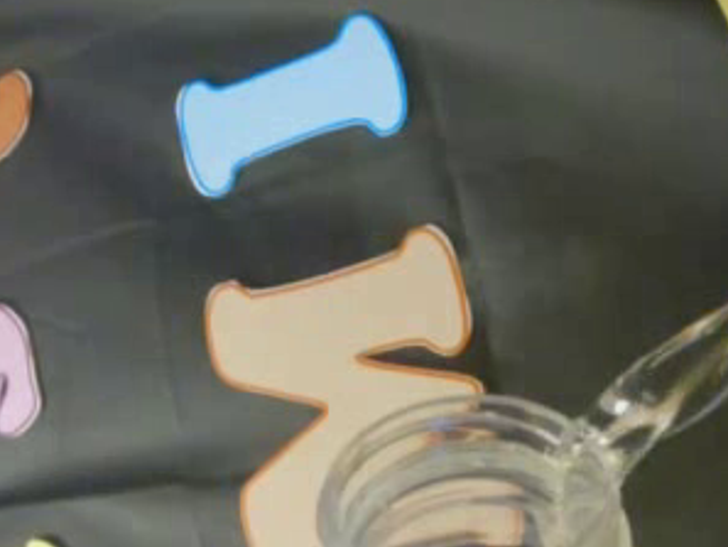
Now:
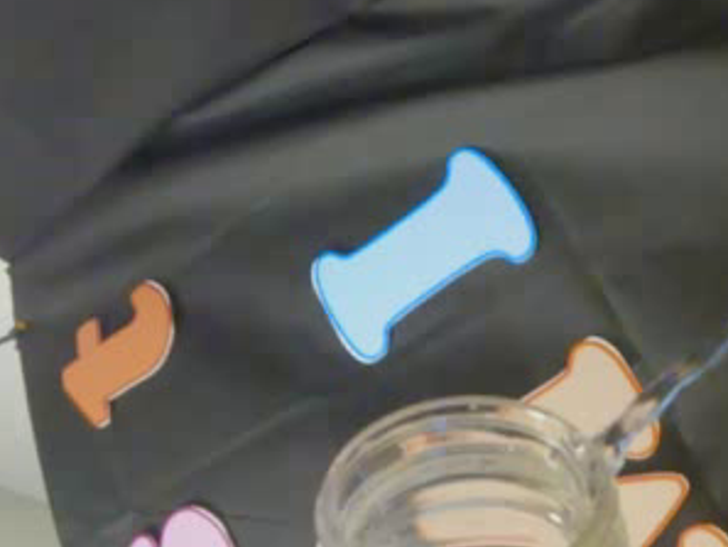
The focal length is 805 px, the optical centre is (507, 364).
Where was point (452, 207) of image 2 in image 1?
[333, 67]
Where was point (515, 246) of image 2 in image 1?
[383, 119]
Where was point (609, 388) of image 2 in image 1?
[435, 280]
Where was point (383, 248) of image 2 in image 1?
[254, 90]
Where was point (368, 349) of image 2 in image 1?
[212, 183]
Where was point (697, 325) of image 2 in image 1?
[533, 239]
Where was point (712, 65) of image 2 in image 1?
[631, 2]
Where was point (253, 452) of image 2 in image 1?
[72, 261]
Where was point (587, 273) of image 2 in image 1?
[444, 163]
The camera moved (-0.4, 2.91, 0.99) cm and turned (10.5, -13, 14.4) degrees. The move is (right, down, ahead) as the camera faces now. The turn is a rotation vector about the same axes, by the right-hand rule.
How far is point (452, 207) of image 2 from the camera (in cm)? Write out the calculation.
Match in image 1: (333, 67)
Lens distortion: too large to triangulate
Depth by eye: about 98.3 cm
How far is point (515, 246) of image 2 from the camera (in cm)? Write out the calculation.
Match in image 1: (383, 119)
Lens distortion: too large to triangulate
Depth by eye: about 92.5 cm
